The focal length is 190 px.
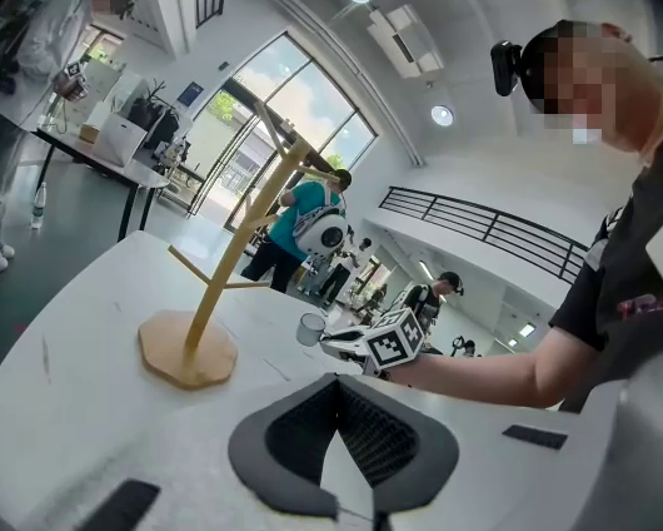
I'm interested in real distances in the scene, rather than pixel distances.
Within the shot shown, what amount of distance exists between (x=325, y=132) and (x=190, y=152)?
2.902 meters

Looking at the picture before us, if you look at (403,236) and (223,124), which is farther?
(403,236)

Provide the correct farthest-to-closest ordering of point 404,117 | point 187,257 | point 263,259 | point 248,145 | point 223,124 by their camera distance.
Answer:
point 404,117 > point 248,145 > point 223,124 > point 263,259 > point 187,257

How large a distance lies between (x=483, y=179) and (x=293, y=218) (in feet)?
13.940

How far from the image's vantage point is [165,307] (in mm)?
274

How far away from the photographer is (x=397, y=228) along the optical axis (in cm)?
448.9

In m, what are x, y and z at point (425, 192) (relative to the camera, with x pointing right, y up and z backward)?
(2.358, 1.878, -4.345)

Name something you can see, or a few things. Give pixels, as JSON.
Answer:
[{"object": "tall glass windows", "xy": [294, 95]}]

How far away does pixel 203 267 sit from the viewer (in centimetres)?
49.2

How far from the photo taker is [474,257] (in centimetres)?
301.8

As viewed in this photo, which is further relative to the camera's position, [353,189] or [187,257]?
[353,189]

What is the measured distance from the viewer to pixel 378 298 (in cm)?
505.8

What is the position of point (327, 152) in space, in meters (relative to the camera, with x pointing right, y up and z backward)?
(-0.113, 2.727, -4.225)

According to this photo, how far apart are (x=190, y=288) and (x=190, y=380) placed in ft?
0.808

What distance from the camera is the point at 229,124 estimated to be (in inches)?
119.46

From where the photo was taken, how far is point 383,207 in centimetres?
511.8

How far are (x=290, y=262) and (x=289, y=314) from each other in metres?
1.168

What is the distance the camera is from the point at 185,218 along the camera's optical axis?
2962 millimetres
